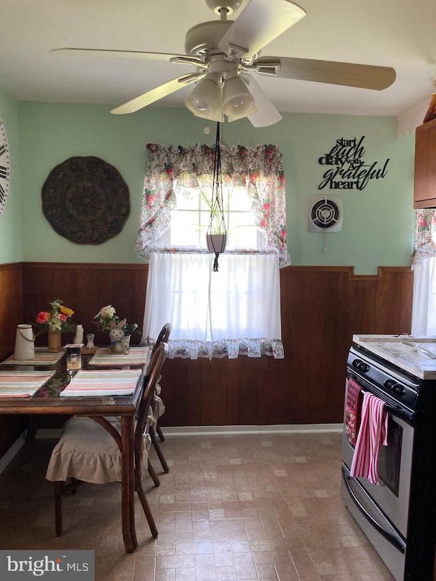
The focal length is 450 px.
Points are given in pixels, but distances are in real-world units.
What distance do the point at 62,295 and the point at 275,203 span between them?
1.72 m

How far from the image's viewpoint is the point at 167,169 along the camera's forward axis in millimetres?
3246

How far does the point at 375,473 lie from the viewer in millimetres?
2068

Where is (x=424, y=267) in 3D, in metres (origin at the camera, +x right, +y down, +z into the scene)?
(1.60, -0.18, 3.50)

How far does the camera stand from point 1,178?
292 centimetres

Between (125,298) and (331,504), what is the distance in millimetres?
1949

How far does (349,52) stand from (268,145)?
1.10 metres

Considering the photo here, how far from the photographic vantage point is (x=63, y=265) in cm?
330

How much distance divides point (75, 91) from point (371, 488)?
294 cm

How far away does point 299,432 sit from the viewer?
3557mm

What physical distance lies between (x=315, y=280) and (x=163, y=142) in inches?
60.7

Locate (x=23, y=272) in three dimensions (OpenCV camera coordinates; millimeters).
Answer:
(-1416, -134, 3281)

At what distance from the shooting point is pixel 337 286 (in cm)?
350

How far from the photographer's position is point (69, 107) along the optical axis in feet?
10.5

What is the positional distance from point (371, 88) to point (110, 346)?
2.21 m

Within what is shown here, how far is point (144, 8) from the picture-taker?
1866 millimetres

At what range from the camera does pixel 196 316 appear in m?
3.38

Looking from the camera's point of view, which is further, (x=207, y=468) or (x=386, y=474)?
(x=207, y=468)

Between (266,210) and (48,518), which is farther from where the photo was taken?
(266,210)

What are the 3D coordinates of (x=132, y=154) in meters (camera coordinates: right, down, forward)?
(-0.62, -0.99, 3.29)

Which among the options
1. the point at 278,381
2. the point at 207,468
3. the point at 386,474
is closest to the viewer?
the point at 386,474

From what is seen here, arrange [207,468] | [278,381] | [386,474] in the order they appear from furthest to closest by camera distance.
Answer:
[278,381] → [207,468] → [386,474]

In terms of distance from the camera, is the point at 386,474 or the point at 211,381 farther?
the point at 211,381
